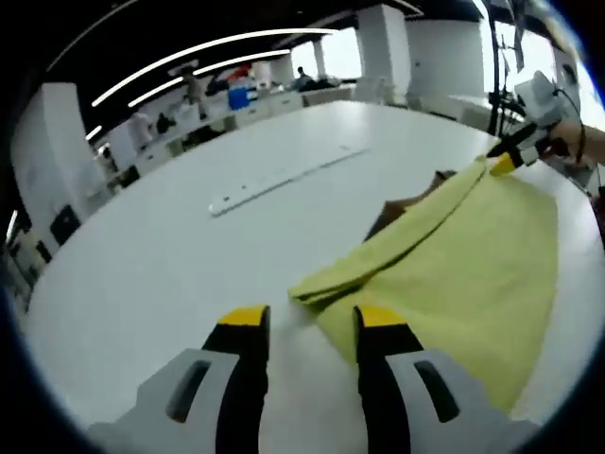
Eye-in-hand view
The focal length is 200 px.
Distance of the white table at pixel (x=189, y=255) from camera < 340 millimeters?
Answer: yep
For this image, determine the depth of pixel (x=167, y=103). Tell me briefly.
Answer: Its depth is about 4181 millimeters.
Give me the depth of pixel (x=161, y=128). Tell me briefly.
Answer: Its depth is about 4076 millimeters.
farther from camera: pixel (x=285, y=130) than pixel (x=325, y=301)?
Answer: yep
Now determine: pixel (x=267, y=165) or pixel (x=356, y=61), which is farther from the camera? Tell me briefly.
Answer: The farther one is pixel (x=356, y=61).
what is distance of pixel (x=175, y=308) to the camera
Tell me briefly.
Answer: It's roughly 148 millimeters from the lens.
